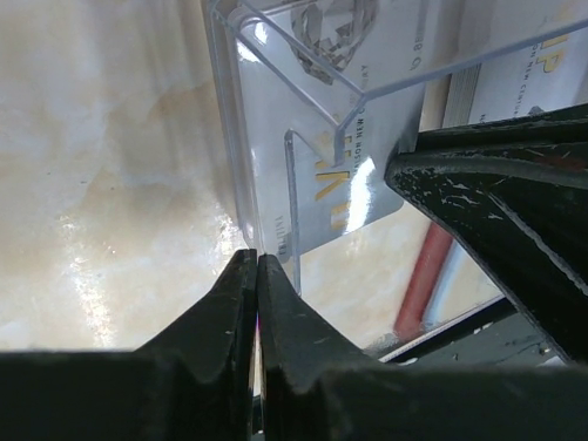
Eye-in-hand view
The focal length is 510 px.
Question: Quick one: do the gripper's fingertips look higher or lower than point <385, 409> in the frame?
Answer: higher

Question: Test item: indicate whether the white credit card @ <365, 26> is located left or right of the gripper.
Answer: right

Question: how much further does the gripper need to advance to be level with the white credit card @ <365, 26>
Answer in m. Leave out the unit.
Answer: 0.032

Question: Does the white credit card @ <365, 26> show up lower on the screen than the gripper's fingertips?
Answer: no

